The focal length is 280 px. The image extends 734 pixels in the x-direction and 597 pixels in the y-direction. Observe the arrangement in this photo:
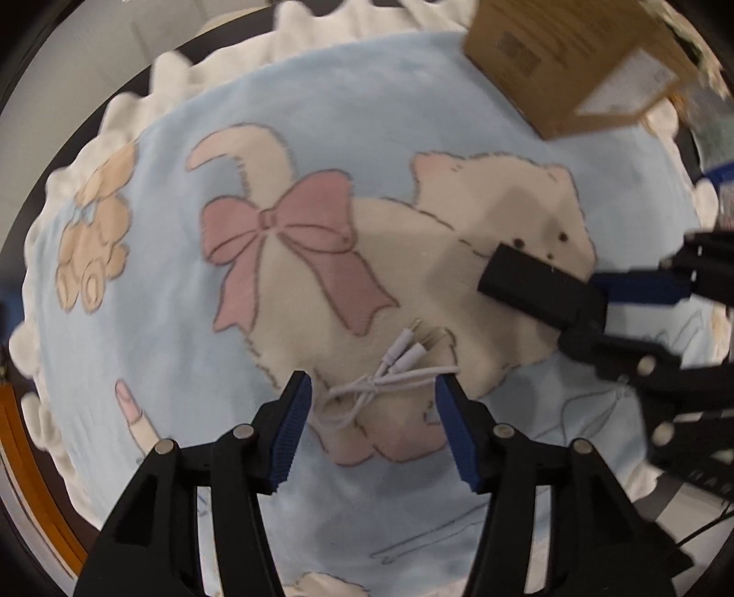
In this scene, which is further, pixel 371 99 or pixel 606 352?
pixel 371 99

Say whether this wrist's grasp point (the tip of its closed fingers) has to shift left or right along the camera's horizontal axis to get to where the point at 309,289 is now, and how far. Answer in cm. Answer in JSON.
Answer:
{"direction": "left", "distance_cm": 3.1}

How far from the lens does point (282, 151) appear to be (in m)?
0.139

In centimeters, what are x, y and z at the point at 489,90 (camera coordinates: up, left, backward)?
(15.8, -8.6, -15.0)

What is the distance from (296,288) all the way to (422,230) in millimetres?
69

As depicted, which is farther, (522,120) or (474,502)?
(522,120)

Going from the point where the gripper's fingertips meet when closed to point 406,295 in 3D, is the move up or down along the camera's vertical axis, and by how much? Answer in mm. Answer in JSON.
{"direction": "up", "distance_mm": 39}

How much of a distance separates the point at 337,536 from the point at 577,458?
135 millimetres

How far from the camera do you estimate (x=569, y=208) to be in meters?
0.144

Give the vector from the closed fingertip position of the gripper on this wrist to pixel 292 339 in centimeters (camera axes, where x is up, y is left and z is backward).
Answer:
(1.8, 3.9, -0.1)

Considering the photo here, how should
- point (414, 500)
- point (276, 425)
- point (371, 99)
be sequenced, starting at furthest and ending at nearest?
point (371, 99)
point (414, 500)
point (276, 425)

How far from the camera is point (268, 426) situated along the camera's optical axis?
0.255 ft

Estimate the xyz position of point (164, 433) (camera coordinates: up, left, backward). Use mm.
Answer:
(-76, 123, -119)

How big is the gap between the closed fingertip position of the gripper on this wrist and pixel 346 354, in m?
0.017

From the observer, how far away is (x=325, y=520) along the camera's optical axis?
0.120 m

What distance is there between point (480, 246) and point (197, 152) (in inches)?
7.22

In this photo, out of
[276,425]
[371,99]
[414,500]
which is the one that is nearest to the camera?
[276,425]

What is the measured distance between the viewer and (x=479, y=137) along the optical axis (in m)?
0.146

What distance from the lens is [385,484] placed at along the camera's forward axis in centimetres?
12.5

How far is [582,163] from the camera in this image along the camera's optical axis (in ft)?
0.487

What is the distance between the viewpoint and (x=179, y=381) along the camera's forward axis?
12.4 cm

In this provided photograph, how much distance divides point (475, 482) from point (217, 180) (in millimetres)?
186

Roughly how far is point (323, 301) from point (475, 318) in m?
0.076

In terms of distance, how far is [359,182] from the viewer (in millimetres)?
140

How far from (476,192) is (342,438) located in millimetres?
149

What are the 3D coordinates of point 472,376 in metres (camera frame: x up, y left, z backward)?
(-0.037, -0.050, -0.133)

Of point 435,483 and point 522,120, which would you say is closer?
point 435,483
